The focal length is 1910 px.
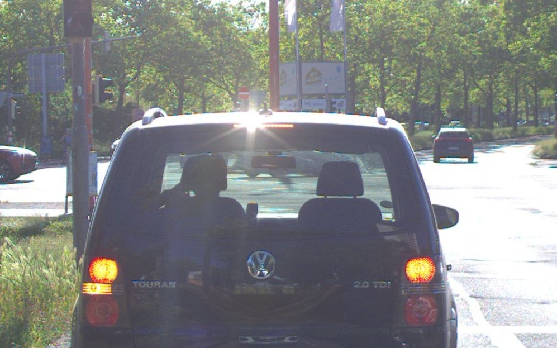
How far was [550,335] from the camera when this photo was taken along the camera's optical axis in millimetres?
14588

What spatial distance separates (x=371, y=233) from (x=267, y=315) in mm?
556

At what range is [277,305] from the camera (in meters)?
8.09

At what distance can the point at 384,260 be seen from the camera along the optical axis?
26.2ft

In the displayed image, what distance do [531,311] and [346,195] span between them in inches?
348

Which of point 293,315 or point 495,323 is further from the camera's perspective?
point 495,323

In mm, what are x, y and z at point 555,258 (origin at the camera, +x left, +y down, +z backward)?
(-3533, 1078, -24418)

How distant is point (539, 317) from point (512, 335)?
1.67 m

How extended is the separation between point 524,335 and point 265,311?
686 centimetres

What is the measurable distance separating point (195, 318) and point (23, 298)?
251 inches

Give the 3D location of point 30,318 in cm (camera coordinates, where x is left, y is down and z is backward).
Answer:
(173, 100, -1339)

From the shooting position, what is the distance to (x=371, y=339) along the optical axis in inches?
316

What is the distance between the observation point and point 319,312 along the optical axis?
8.10 metres

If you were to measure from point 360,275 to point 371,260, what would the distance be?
8cm

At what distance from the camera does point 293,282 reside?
26.2 feet

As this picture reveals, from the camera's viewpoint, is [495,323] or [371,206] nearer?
[371,206]

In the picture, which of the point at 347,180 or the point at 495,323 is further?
the point at 495,323

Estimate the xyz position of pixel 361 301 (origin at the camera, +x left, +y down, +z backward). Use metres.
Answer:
(-0.34, 0.53, -7.95)

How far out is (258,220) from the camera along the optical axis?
984 cm

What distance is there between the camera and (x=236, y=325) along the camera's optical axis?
26.5 ft

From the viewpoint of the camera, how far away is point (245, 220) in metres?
9.76
